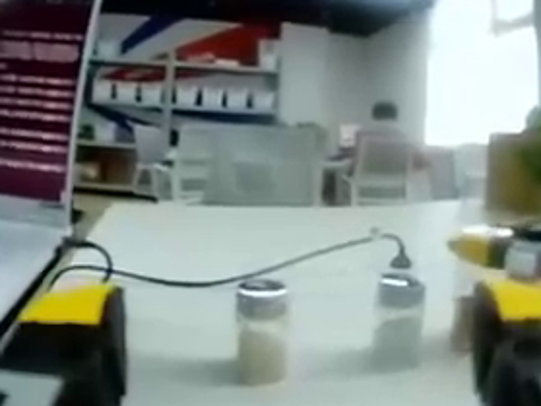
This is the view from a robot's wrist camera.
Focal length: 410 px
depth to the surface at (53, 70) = 34.1 cm
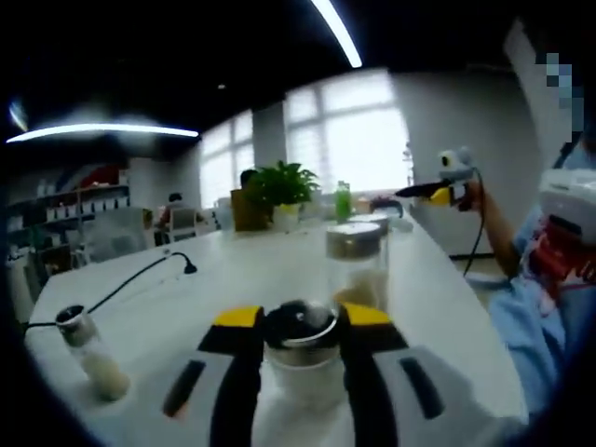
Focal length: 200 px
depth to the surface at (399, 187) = 221.3 cm
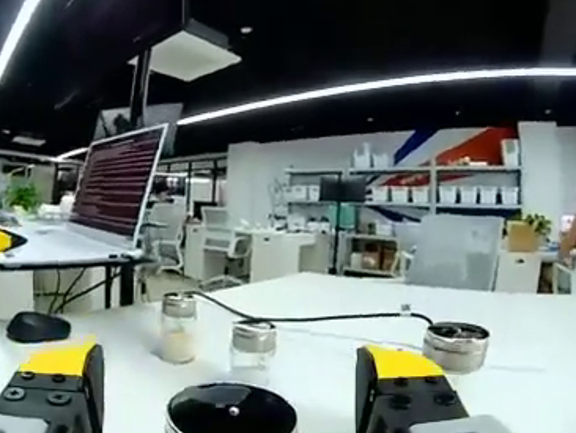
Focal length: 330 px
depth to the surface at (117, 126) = 165.0 cm
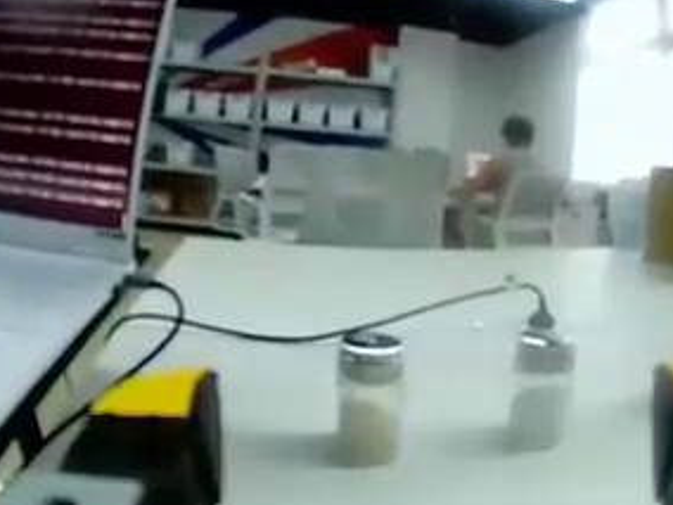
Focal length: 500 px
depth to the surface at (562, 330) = 62.8 cm
